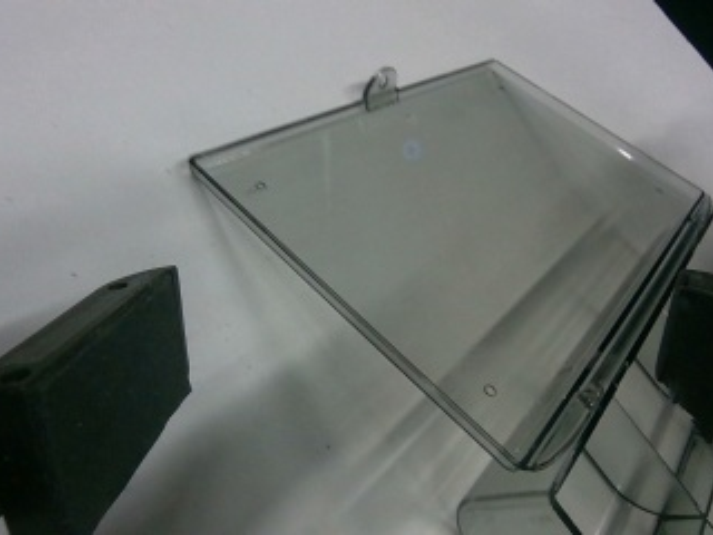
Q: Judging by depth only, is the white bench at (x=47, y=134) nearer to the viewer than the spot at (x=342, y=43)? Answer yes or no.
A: yes
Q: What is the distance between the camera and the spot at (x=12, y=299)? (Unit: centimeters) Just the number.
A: 11.6
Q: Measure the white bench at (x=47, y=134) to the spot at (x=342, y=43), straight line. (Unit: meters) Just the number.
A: 0.124
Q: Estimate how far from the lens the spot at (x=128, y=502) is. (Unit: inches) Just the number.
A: 4.3
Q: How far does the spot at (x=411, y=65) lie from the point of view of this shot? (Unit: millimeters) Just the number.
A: 226
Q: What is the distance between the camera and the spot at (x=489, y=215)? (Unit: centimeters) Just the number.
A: 20.5
